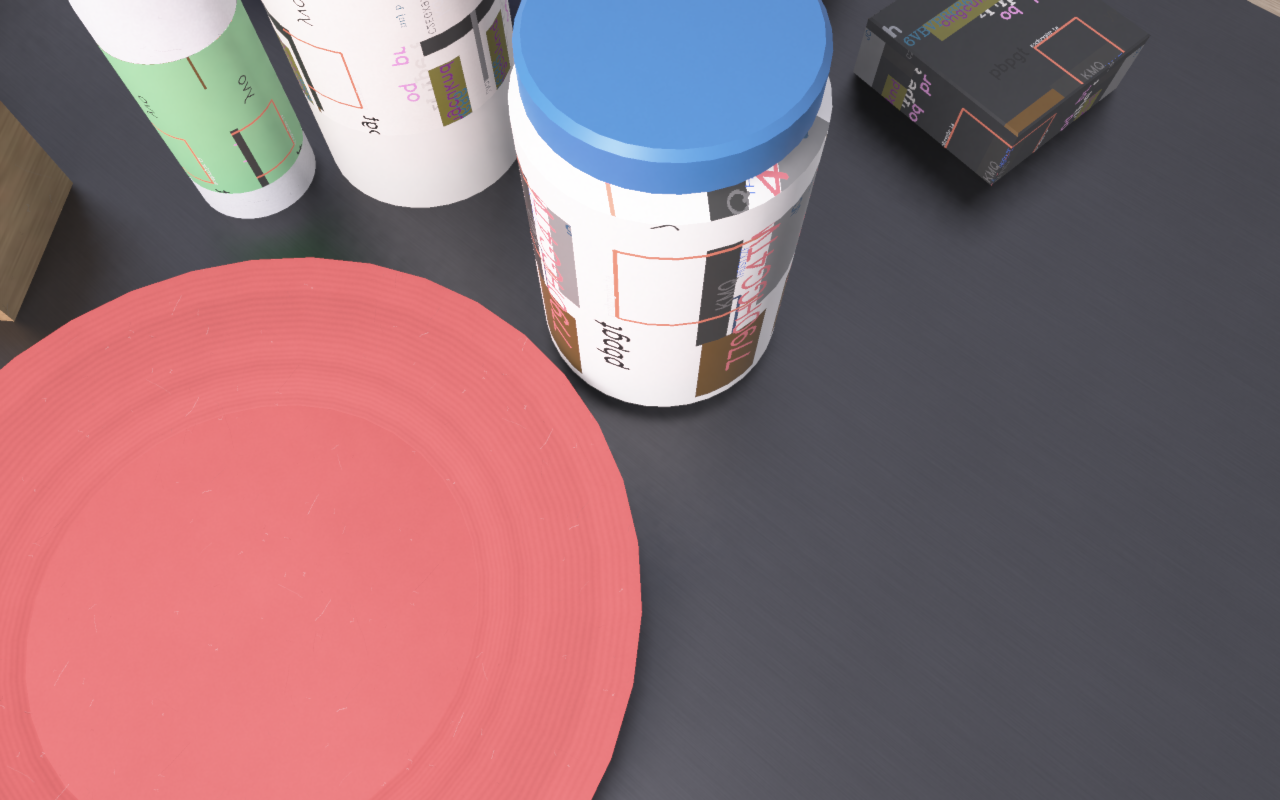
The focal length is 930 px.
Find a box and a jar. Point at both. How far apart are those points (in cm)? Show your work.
Box: pixel (996, 70), depth ≈ 33.7 cm
Jar: pixel (667, 179), depth ≈ 20.4 cm
Difference in the image plane ≈ 14.2 cm
Depth difference = 33.7 - 20.4 = 13.3 cm
Straight-line distance = sqrt(difference in the image plane^2 + depth difference^2) = sqrt(14.2^2 + 13.3^2) = 19.5 cm
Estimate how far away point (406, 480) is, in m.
0.297
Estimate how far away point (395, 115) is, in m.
0.301
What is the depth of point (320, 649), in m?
0.275
